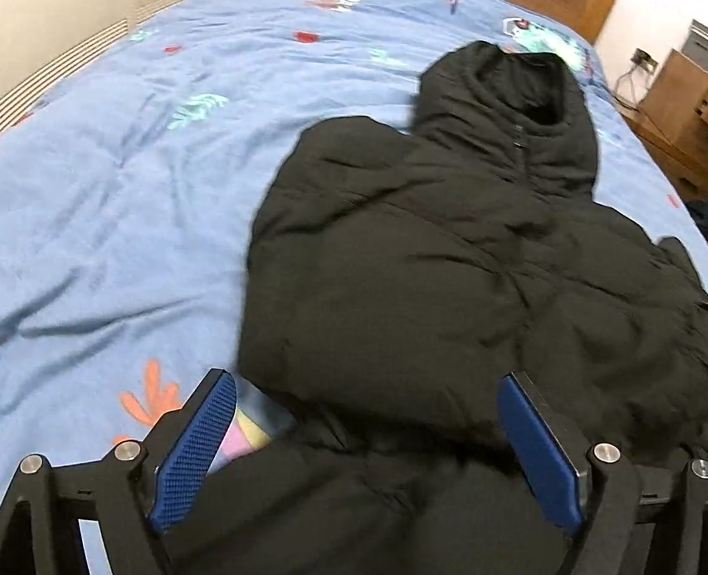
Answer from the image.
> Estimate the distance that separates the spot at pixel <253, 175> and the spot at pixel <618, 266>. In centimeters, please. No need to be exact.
34 cm or so.
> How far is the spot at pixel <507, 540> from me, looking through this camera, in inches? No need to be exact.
I'd say 6 in.
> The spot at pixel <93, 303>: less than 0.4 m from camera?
Yes
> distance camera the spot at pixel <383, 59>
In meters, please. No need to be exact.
The spot at pixel <383, 59> sits about 0.60 m away.
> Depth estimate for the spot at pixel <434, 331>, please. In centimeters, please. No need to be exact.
It's about 19 cm away.
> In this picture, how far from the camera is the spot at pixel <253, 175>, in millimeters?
The camera is 357 mm from the spot at pixel <253, 175>.
